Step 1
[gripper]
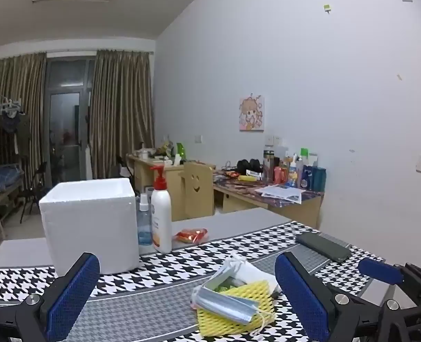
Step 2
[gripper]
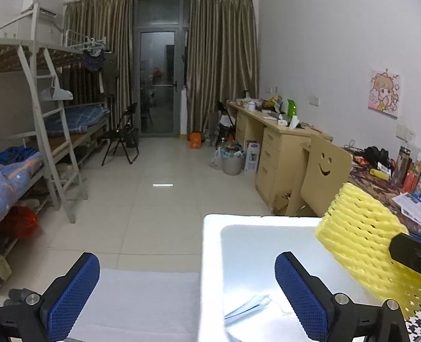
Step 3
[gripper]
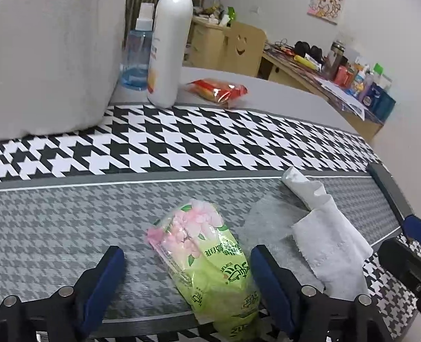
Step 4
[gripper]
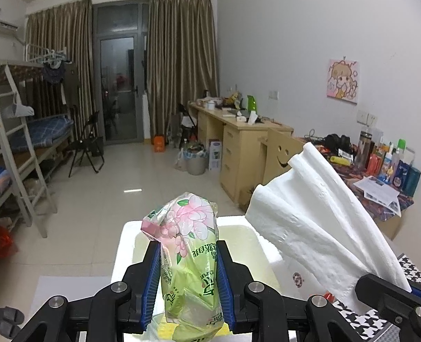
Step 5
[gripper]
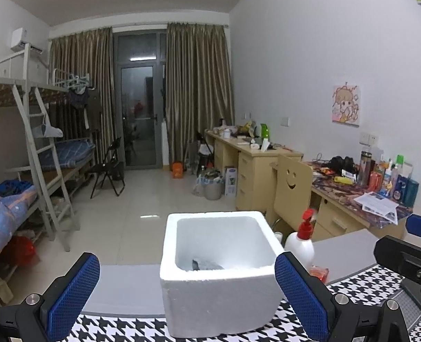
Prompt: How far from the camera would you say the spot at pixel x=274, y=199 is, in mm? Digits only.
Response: 1528

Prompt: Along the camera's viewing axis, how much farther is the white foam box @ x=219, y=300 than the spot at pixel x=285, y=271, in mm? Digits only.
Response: 150

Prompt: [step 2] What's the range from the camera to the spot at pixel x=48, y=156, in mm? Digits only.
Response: 1186

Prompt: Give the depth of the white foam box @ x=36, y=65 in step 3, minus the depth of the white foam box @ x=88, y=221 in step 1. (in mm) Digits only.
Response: -196

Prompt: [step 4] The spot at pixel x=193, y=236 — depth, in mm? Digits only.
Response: 108

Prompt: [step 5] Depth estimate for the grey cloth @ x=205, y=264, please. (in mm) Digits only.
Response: 402

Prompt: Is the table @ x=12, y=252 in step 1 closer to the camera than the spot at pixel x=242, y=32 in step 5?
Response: yep

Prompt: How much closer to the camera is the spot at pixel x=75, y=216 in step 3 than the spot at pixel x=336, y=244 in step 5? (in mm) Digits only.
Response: 420

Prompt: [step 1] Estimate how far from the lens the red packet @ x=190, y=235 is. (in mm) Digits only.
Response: 515

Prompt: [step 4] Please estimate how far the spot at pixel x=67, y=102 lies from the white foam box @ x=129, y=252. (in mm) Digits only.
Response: 3239

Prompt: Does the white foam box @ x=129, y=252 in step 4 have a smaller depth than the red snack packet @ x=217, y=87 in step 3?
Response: yep

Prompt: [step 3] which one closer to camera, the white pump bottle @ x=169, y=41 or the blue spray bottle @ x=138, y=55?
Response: white pump bottle

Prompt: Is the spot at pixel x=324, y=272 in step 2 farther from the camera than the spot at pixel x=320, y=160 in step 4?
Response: yep

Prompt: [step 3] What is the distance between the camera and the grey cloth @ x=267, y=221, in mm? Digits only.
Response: 162

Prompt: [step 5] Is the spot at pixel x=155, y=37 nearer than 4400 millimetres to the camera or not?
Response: yep

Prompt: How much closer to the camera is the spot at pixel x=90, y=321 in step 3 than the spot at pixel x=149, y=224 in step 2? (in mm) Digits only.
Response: 1512

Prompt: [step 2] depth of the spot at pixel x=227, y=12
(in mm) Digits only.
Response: 2840

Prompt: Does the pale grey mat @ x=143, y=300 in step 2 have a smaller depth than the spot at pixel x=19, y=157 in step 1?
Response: yep

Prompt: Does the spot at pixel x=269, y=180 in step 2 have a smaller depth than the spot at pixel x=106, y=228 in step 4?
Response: nope

